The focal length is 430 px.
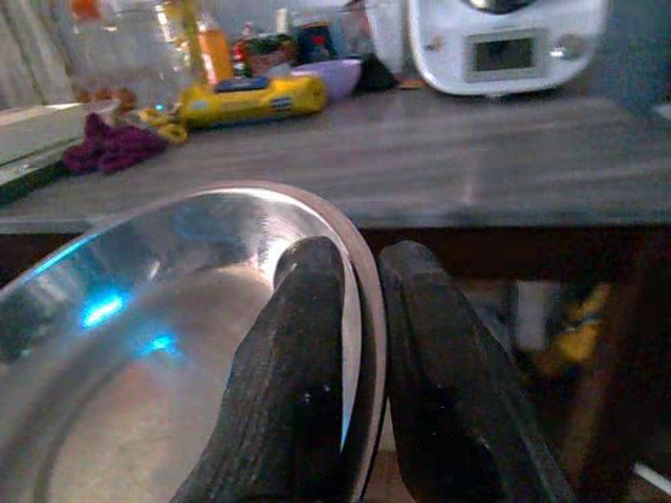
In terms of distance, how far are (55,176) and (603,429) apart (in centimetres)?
76.8

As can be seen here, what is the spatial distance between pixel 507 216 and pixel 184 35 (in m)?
0.861

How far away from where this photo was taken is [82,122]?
27.94 inches

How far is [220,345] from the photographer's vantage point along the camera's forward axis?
0.159 metres

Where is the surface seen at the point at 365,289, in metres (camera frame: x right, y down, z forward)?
(0.006, 0.009, 0.094)

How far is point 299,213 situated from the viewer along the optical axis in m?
0.143

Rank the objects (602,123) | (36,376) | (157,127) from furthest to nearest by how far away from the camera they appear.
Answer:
(157,127) → (602,123) → (36,376)

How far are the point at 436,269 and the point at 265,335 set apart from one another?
36 millimetres

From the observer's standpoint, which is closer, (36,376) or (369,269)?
(369,269)

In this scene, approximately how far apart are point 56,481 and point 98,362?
0.154ft

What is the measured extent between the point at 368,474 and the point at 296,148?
0.515m

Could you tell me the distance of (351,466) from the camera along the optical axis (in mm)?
67

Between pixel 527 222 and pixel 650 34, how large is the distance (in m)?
0.751

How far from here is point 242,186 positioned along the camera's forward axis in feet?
0.529

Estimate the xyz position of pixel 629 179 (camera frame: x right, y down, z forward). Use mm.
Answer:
(239, -56, 346)

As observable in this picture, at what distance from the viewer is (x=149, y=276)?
18.8 centimetres

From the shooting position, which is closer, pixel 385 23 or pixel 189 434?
pixel 189 434

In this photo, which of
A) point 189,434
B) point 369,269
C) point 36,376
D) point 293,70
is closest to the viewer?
point 369,269

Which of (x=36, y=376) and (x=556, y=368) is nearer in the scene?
(x=36, y=376)

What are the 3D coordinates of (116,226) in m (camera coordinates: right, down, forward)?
(-0.095, -0.009, 0.185)

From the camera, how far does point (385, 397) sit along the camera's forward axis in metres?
0.073

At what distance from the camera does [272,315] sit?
2.74 inches

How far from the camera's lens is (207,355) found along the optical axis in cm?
15.9
